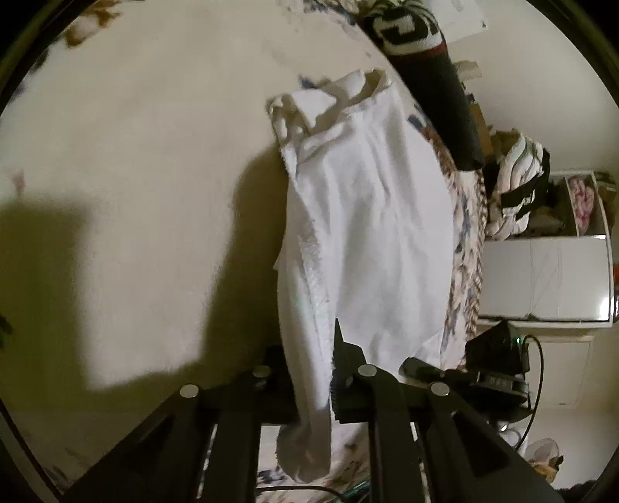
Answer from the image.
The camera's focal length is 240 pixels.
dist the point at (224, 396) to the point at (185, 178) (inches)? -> ~3.0 inches
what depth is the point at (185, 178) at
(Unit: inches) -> ~2.9 inches
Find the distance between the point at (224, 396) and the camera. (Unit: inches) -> ~2.5 inches
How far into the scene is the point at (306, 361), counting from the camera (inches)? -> ~2.8 inches
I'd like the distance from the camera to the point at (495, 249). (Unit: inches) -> ~80.0 inches
